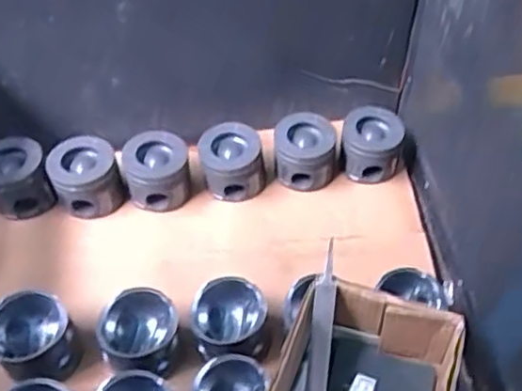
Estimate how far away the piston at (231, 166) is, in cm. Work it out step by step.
Opposite edges: (231, 122), (231, 201)
Physical span ≈ 11.1 cm
Span in the image = 201 − 122 = 79 px
Focal length ≈ 640 px
Distance = focal length × physical span ÷ span in the image = 640 × 11.1 ÷ 79 = 89.9 cm
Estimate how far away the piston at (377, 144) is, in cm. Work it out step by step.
Opposite edges: (373, 106), (373, 183)
Physical span ≈ 11.1 cm
Span in the image = 183 − 106 = 77 px
Distance = focal length × physical span ÷ span in the image = 640 × 11.1 ÷ 77 = 92.3 cm
